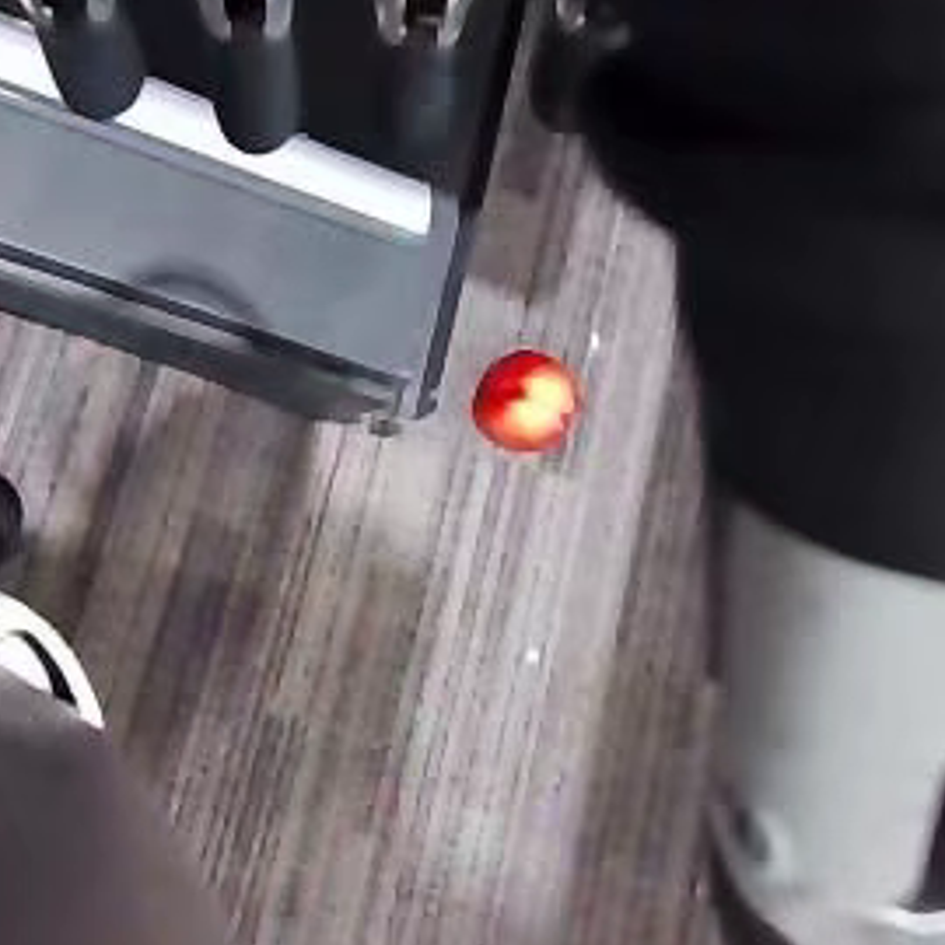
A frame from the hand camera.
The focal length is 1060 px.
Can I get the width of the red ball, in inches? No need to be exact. 2
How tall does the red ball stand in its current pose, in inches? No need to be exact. 2
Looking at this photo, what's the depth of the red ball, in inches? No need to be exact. 24
